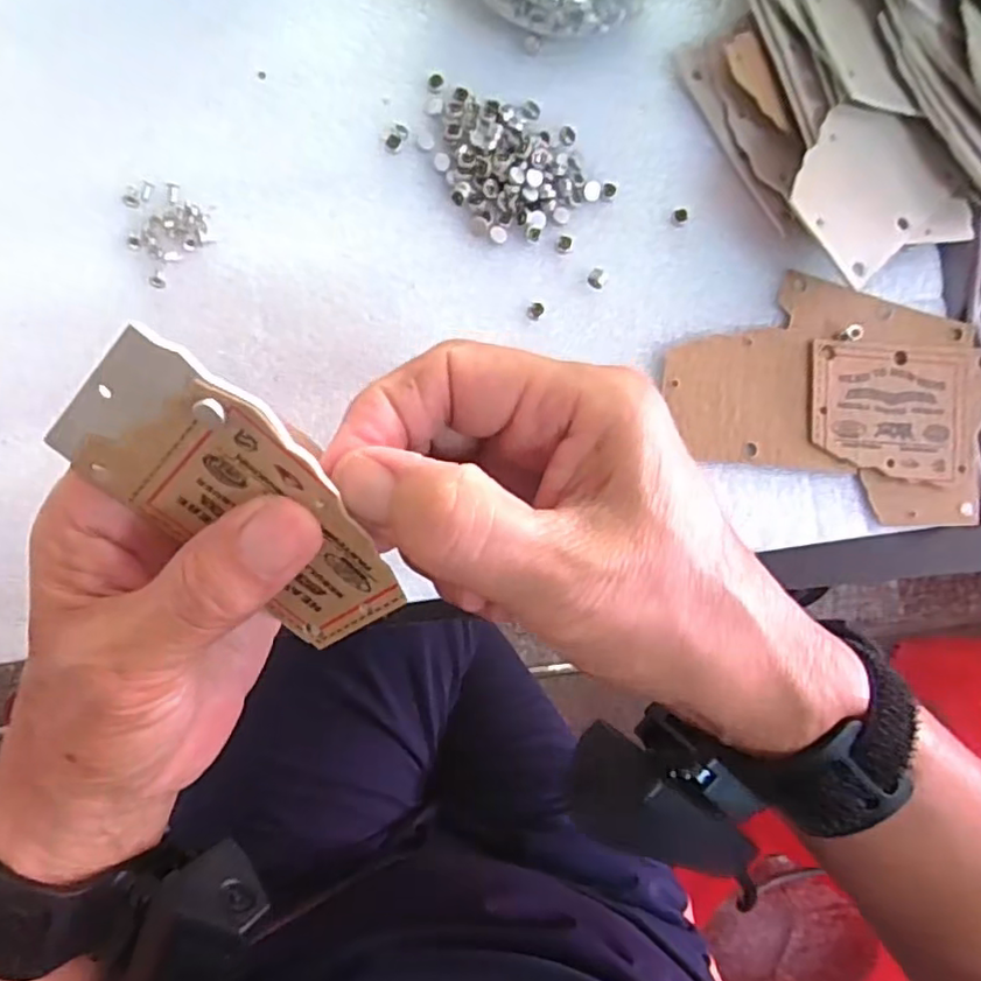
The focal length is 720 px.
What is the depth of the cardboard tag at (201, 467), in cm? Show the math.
Opposite edges: (89, 373), (404, 606)
True span ≈ 9.3 cm
Span in the image = √((404 − 89)² + (606 − 373)²) = 392 px
Distance = focal length × true span / span in the image = 720 × 9.3 / 392 = 17.1 cm
